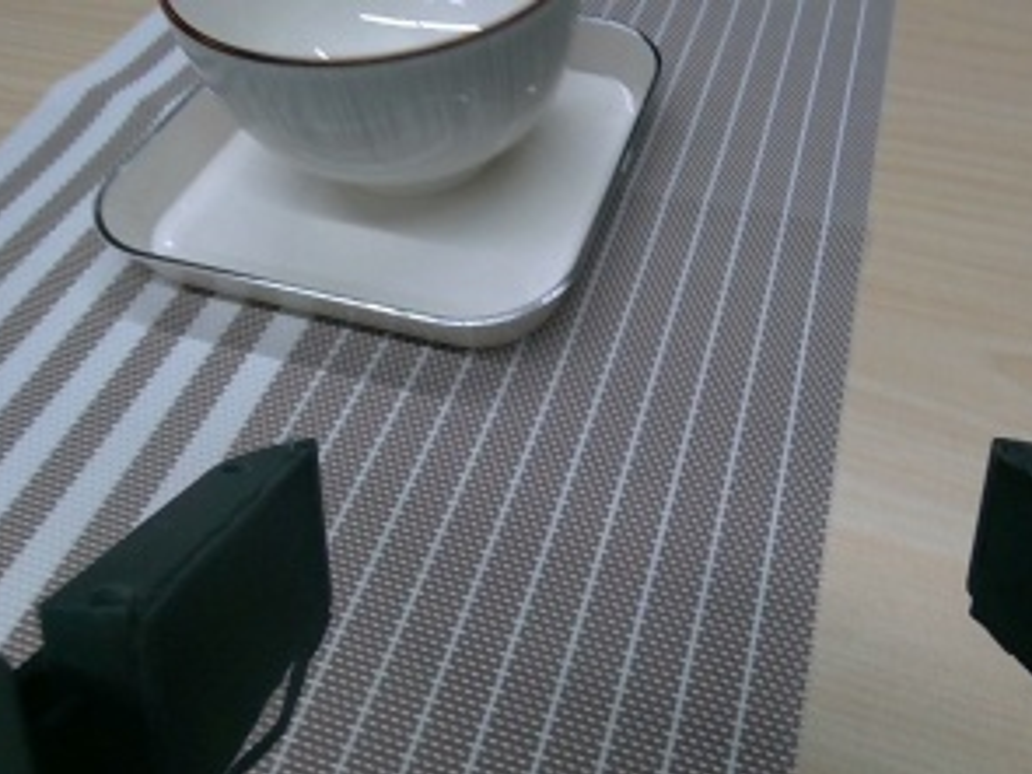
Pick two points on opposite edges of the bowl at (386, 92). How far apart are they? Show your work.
Actual size ≈ 8.8 cm
Edge pixels: (218, 96), (550, 96)
Size in pixels = 550 - 218 = 332 px
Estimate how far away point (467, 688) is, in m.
0.16
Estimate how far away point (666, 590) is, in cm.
17.5
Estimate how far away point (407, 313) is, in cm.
20.0
